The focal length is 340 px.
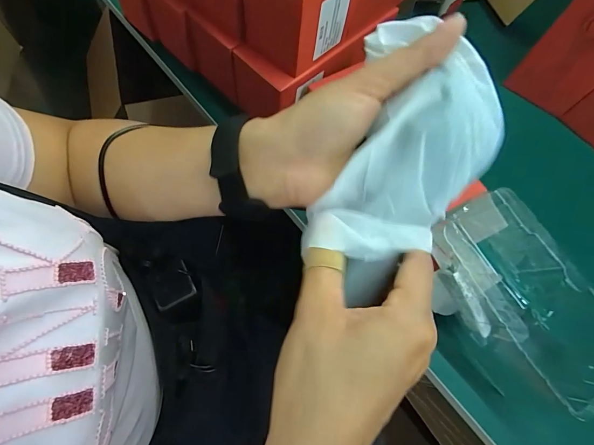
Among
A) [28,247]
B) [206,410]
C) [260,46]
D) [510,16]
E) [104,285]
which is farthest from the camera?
[510,16]

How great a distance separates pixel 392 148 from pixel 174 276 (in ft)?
0.96

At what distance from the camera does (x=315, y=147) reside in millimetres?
194

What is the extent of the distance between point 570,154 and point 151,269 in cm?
52.4

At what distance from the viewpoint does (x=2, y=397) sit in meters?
0.16

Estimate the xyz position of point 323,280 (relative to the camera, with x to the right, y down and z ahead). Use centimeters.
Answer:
(1.4, 3.1, 18.1)

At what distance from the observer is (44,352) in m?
0.18

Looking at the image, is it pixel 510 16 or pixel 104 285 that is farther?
pixel 510 16

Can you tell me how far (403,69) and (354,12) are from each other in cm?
19.5

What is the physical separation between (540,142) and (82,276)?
519mm

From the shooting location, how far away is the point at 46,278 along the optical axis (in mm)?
187

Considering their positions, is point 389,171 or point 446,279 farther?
point 446,279

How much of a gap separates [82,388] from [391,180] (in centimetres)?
21.5

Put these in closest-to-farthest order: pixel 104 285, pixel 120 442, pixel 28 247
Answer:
pixel 28 247 < pixel 104 285 < pixel 120 442

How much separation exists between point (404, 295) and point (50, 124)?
31.3 centimetres

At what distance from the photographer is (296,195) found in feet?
0.69

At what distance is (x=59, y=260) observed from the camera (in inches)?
7.69

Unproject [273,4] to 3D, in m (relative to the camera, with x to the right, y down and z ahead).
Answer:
(-0.021, -0.190, 0.296)

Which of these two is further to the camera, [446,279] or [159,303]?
[159,303]

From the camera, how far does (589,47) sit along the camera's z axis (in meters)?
0.39

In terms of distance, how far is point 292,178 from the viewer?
0.20 meters

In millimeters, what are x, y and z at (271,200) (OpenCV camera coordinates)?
(-17, -14, 216)

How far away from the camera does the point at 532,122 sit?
454mm
